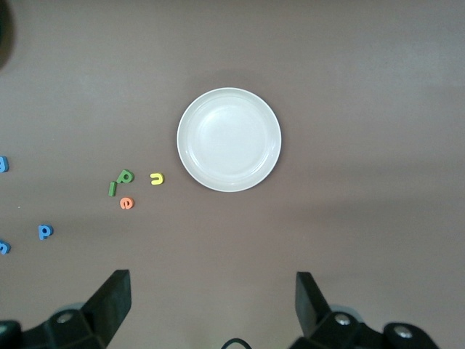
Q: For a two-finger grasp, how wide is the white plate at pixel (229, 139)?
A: 0.198 m.
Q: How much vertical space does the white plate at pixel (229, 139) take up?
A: 0.018 m.
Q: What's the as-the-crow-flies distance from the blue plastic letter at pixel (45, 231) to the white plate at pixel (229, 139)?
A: 0.452 m.
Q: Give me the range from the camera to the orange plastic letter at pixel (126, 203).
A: 0.588 m.
